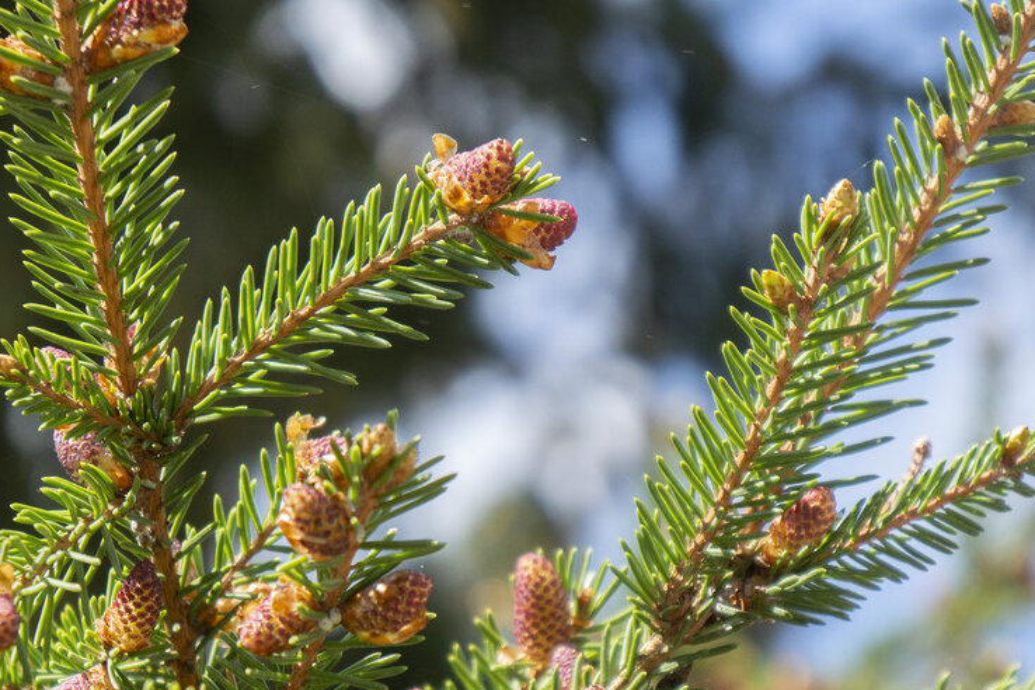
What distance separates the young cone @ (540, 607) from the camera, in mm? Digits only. 300
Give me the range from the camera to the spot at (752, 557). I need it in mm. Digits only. 282
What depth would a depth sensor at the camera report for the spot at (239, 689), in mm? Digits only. 260
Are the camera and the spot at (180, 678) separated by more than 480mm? No.
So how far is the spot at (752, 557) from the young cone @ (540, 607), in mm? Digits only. 40
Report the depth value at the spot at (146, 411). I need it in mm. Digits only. 267
